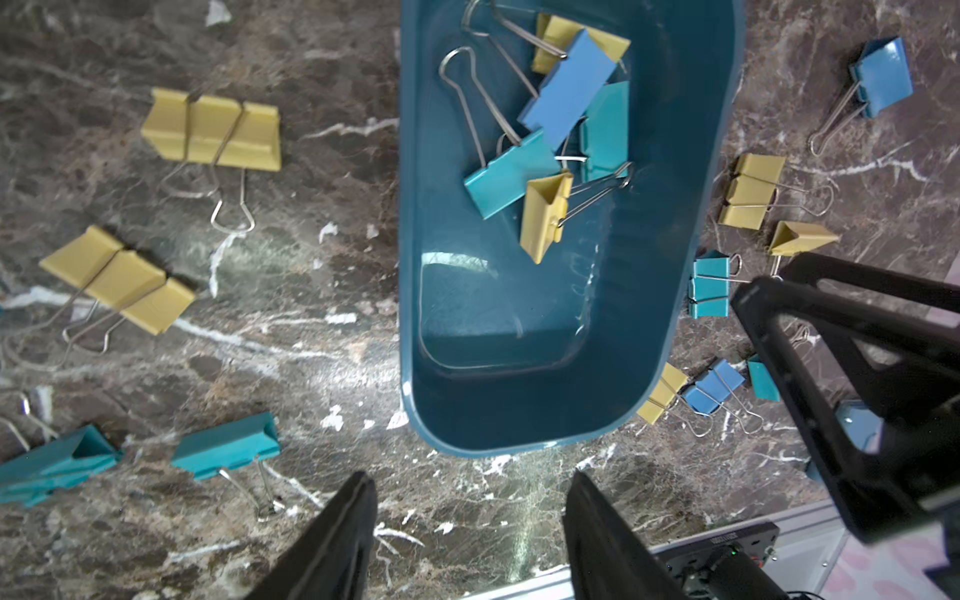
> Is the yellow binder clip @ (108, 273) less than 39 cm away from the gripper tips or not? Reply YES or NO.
YES
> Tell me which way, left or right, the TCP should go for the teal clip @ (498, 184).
right
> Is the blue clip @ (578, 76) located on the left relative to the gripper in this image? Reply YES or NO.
NO
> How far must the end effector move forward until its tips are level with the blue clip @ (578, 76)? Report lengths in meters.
about 0.153 m
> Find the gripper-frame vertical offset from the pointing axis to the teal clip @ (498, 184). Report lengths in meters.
up 0.056 m
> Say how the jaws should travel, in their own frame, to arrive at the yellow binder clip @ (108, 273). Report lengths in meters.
left 0.172 m / up 0.026 m / forward 0.086 m
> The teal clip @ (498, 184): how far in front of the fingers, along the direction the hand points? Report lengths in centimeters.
about 13.9 cm
